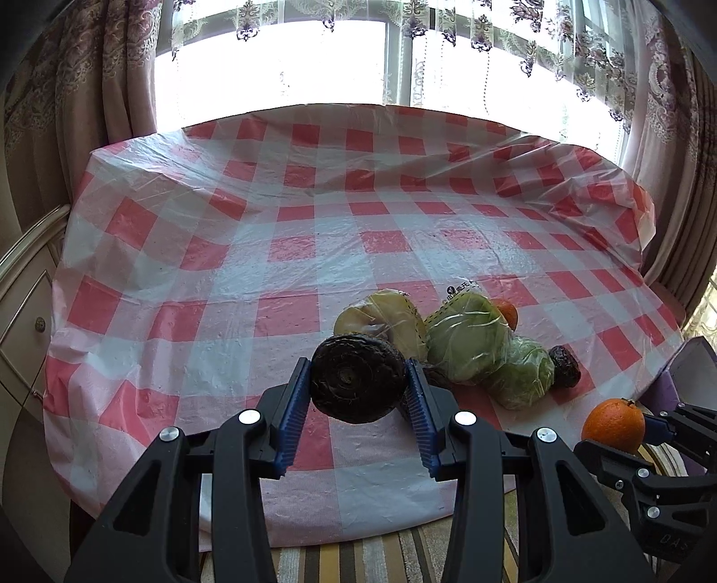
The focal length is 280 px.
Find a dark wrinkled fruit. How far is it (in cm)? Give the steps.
Pixel: (357, 371)
Endpoints: (356, 424), (360, 334)
Span in the image = √((360 − 356)² + (424 − 334)²) = 90 px
Real span ≈ 3.8 cm
Depth = focal length × real span ÷ span in the image = 280 × 3.8 ÷ 90 = 11.8 cm
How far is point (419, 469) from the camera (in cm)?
13.9
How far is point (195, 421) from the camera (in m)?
0.152
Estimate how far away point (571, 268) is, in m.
0.312
